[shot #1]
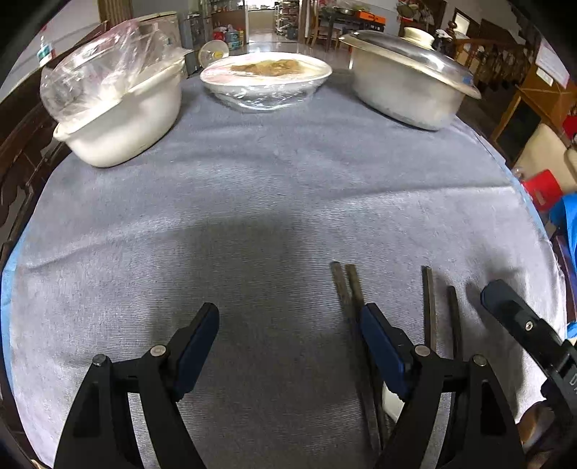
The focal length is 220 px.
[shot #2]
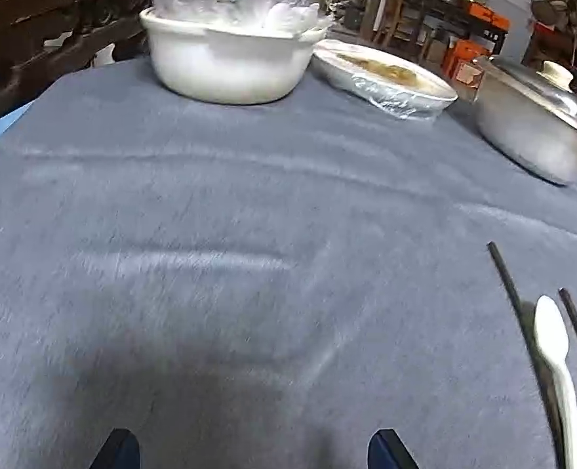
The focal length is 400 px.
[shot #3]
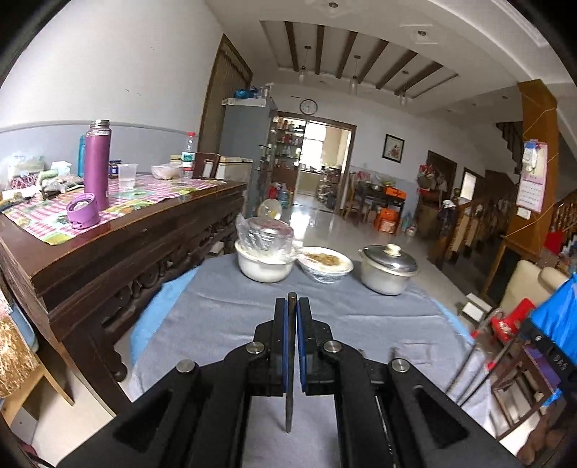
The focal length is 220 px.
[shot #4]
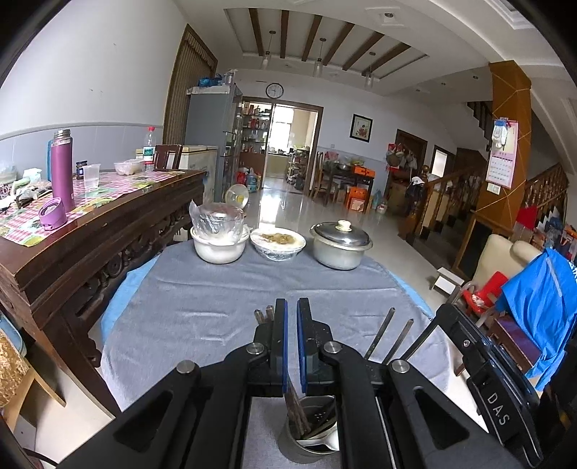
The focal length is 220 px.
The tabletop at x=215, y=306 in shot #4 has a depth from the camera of 0.475 m.
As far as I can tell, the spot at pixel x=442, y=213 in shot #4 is 2.923 m from the camera.
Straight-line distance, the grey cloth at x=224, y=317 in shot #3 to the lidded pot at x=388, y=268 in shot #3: 0.476 m.
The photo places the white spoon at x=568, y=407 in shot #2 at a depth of 0.173 m.
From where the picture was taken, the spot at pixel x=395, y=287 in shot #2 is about 0.225 m away.
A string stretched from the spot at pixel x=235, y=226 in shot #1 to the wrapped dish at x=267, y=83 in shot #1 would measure 0.191 m.
